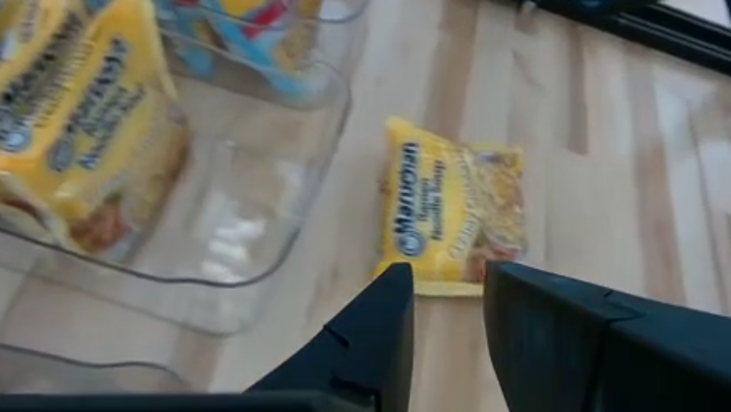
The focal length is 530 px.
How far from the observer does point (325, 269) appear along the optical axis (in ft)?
1.296

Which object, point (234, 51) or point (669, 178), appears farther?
point (669, 178)

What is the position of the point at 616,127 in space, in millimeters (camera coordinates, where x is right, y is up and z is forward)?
(267, 83, 548)

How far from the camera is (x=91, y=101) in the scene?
12.19 inches

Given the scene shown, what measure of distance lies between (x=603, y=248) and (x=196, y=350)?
13.37 inches

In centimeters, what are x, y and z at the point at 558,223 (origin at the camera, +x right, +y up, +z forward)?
(17.1, -1.5, 46.2)

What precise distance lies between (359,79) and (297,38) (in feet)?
0.246

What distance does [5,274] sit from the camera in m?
0.349

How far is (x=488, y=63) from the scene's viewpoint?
559mm

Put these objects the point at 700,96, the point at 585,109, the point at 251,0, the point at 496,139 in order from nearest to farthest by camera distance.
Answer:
the point at 251,0, the point at 496,139, the point at 585,109, the point at 700,96

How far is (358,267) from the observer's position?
0.401 m

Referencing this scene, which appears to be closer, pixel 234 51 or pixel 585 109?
pixel 234 51

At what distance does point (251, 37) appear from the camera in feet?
1.422

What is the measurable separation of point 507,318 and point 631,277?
41.0 cm

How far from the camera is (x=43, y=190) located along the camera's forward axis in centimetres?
28.3

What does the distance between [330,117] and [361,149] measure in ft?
0.138

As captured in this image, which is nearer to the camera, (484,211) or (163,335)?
(163,335)

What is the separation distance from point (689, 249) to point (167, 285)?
1.466 feet

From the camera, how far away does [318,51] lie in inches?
20.28

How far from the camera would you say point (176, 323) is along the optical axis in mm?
353

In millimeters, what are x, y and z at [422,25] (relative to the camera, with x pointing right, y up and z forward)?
(62, 195, 571)

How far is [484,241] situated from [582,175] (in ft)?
0.563

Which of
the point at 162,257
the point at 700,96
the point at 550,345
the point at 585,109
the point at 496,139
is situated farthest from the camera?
the point at 700,96
